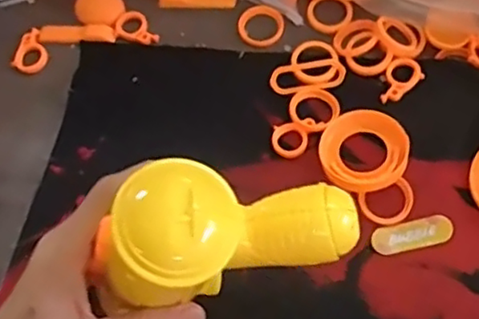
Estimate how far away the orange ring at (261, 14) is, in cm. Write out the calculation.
Endpoints: (237, 26), (284, 26)
Actual size ≈ 3.7 cm
Size in the image = 284 - 237 = 47 px
Focal length ≈ 620 px
Distance = focal length · actual size / size in the image = 620 · 3.7 / 47 = 48.8 cm
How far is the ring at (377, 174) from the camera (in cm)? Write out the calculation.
Endpoints: (318, 150), (409, 150)
Actual size ≈ 6.1 cm
Size in the image = 409 - 318 = 91 px
Distance = focal length · actual size / size in the image = 620 · 6.1 / 91 = 41.6 cm
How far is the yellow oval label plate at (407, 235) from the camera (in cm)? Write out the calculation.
Endpoints: (371, 245), (453, 226)
Actual size ≈ 5.3 cm
Size in the image = √((453 - 371)² + (245 - 226)²) = 84 px
Distance = focal length · actual size / size in the image = 620 · 5.3 / 84 = 39.1 cm
